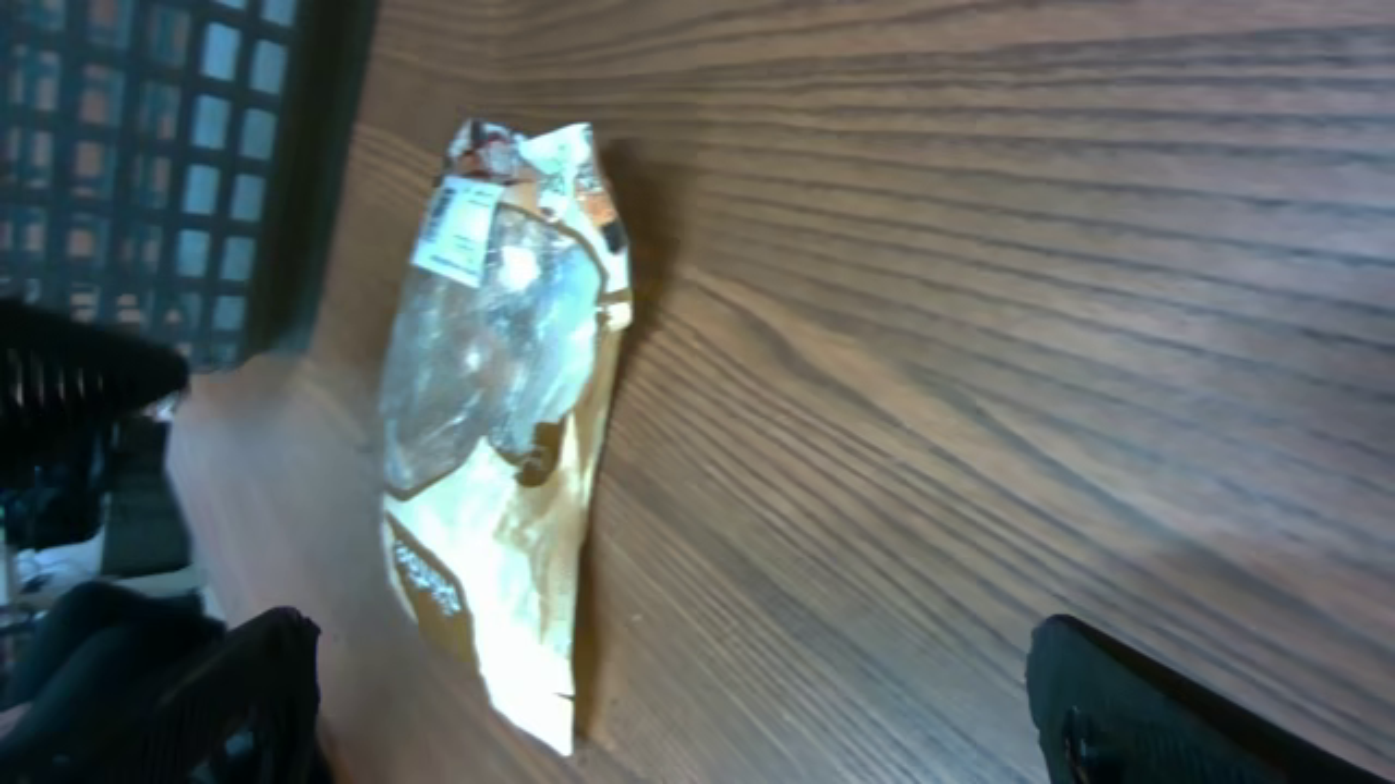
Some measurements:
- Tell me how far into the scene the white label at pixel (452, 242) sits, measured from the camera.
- Approximately 27.6 centimetres
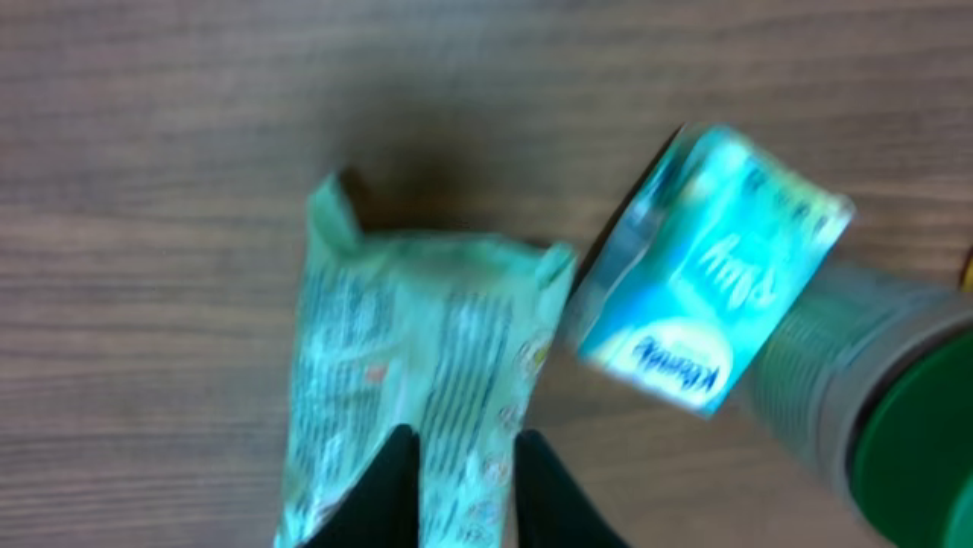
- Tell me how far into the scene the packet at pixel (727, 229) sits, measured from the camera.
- Approximately 13.1 centimetres
